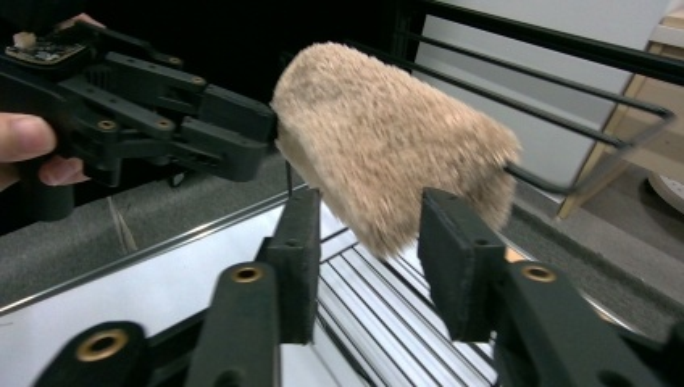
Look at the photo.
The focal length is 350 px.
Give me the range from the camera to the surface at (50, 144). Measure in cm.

About 14.5 centimetres.

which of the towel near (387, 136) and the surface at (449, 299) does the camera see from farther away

The towel near (387, 136).

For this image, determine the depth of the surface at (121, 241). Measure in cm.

About 129.3 centimetres.

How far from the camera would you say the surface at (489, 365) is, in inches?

About 13.1 inches.

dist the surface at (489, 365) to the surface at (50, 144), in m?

About 0.373 metres.

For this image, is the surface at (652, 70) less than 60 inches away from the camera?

Yes.

